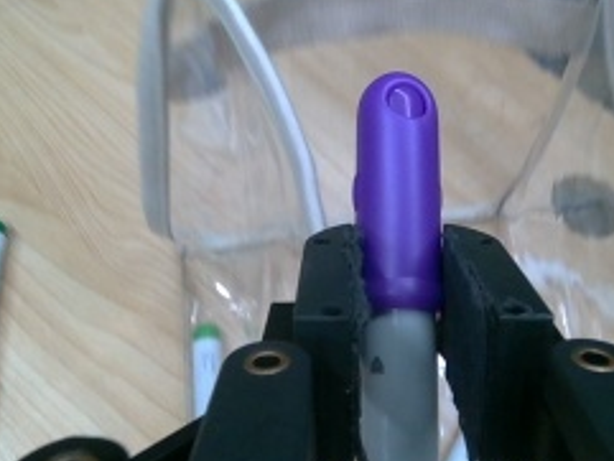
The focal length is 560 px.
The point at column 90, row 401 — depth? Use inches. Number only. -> 11.4
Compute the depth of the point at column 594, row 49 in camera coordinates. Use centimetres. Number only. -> 20.7
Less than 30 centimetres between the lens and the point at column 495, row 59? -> no
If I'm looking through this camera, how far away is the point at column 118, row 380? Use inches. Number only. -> 11.5
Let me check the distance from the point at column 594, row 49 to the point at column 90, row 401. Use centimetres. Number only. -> 28.3
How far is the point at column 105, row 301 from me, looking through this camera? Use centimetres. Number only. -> 31.4
